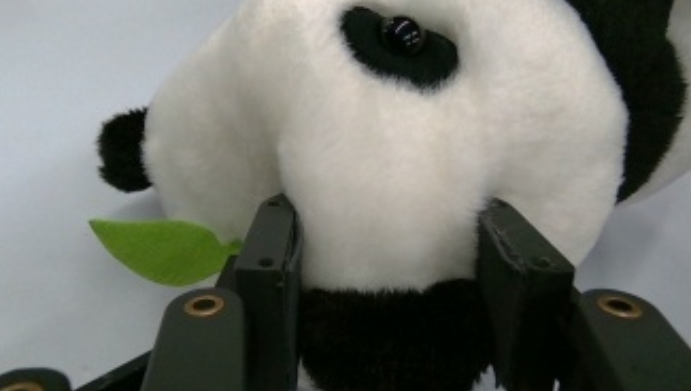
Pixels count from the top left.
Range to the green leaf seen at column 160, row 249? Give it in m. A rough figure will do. roughly 0.12 m
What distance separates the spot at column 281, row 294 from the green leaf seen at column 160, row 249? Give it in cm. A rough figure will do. roughly 6 cm
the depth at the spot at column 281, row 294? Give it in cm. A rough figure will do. roughly 7 cm
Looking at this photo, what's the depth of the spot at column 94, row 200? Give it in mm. roughly 172 mm
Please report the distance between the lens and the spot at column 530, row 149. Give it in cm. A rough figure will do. roughly 9 cm
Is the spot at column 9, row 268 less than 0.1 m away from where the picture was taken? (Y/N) N
